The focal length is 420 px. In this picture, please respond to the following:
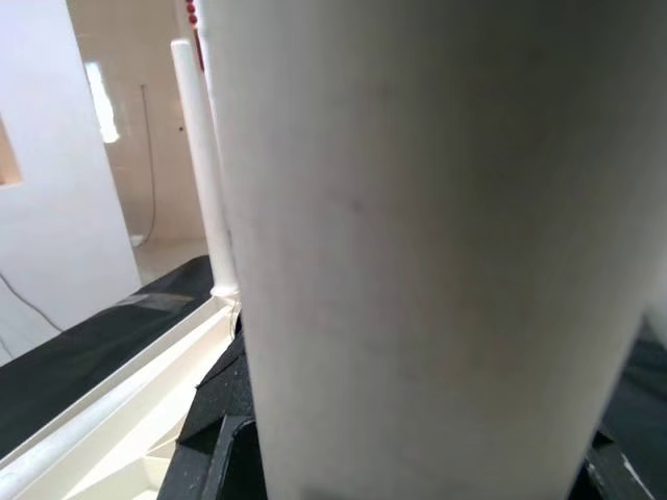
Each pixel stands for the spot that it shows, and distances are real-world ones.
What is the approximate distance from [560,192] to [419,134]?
0.016m

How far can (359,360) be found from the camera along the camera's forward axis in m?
0.053

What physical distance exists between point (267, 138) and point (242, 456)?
0.046 m

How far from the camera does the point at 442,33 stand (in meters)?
0.040

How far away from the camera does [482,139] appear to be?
0.043m

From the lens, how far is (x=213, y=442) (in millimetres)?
63

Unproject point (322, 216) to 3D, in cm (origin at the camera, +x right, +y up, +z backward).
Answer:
(-0.1, 0.3, -4.8)

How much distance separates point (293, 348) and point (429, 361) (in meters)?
0.018

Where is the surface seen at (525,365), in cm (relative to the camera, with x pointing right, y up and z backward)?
(2.3, -1.4, -5.1)

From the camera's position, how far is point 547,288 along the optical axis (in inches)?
1.85

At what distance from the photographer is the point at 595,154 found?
4.4cm

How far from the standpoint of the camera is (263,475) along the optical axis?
0.065 meters

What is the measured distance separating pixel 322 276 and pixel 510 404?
0.029m

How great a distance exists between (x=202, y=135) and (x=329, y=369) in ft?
2.012

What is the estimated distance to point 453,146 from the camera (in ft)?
0.140

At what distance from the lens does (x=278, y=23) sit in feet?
0.143

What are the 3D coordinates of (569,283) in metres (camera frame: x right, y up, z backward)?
(0.027, -0.004, -0.047)
